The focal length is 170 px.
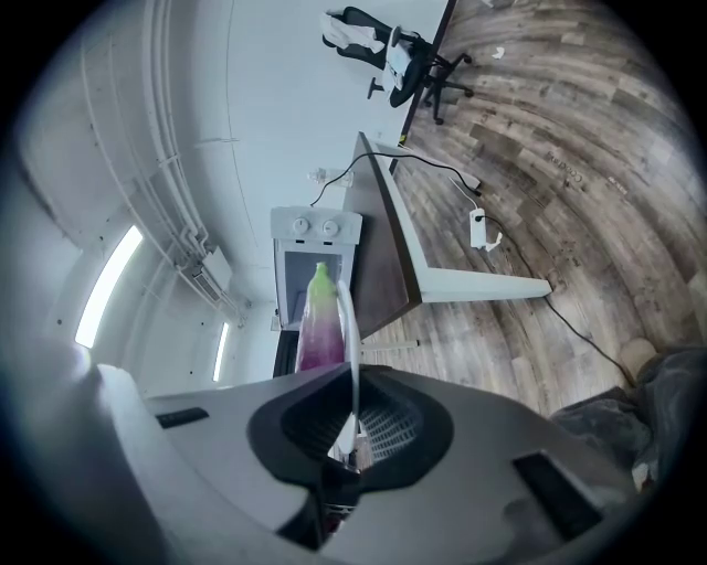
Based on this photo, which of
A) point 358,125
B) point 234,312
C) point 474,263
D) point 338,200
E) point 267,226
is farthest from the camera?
point 234,312

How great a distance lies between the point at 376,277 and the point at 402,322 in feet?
4.841

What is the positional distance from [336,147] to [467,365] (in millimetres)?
2453

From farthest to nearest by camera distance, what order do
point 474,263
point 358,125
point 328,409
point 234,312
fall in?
point 234,312 → point 358,125 → point 474,263 → point 328,409

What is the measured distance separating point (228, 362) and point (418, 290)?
5.062m

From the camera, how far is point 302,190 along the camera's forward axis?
2.148 metres

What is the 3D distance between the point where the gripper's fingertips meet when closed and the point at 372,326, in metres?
0.268

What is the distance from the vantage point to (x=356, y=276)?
519 mm

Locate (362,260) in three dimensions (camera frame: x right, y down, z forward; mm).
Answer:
(23, -50, 457)

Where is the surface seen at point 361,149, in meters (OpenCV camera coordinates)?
(0.027, -0.486, 0.531)

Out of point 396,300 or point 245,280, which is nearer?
point 396,300

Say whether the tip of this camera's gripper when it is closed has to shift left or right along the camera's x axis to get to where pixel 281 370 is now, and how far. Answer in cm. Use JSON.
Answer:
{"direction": "left", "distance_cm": 21.1}

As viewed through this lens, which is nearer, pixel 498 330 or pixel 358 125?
pixel 498 330

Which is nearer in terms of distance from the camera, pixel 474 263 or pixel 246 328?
pixel 474 263

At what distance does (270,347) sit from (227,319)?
4.385ft

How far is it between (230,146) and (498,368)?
3238 millimetres

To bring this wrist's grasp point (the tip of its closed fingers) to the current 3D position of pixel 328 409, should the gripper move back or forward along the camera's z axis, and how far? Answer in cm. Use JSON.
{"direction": "back", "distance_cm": 3.0}

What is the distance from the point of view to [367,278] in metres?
0.411

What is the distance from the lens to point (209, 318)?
3.073 meters

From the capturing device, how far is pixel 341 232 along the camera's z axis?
0.432 m

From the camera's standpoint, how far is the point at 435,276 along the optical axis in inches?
11.14

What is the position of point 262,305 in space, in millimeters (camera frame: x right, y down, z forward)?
(-2814, 796, 4681)

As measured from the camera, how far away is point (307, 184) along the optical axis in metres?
2.086

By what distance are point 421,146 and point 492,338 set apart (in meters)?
1.762

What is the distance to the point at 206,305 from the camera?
9.641 ft

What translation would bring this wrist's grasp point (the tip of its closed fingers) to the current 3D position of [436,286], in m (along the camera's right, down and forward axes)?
(0.149, -0.040, 0.164)

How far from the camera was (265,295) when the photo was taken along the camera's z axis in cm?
461.5
